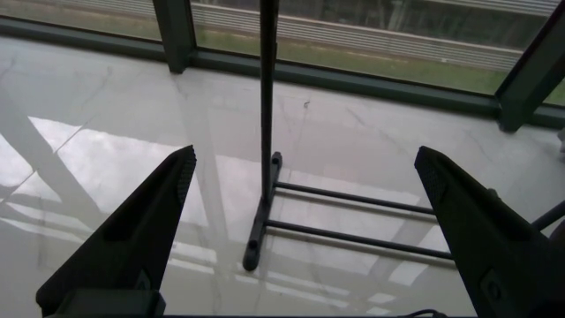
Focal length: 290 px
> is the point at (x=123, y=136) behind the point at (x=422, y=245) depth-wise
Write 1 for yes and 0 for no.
1
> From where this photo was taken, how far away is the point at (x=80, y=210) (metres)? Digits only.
0.840
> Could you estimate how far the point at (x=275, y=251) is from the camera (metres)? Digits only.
0.800
